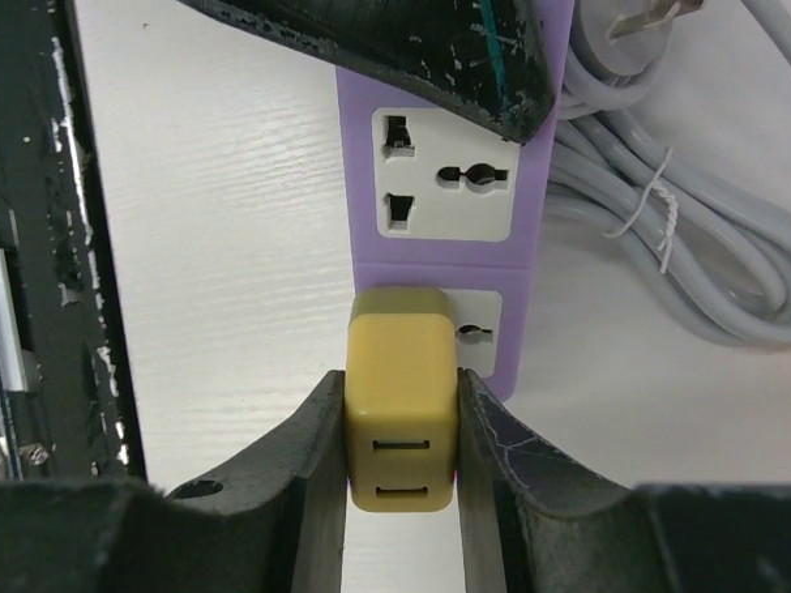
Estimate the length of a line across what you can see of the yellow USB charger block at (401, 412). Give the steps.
Real span ~ 5.5 cm
Opposite edges: (401, 288), (401, 511)
Apparent span = 511 - 288 = 223 px
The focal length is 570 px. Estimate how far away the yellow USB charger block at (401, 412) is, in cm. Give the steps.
Distance from the camera = focal length * real span / apparent span = 570 * 5.5 / 223 = 14.1 cm
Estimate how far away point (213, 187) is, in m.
0.254
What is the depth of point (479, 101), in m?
0.105
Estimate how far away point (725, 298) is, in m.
0.215
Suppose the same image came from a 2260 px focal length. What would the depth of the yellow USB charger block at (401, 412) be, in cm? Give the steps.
Distance from the camera = focal length * real span / apparent span = 2260 * 5.5 / 223 = 55.7 cm
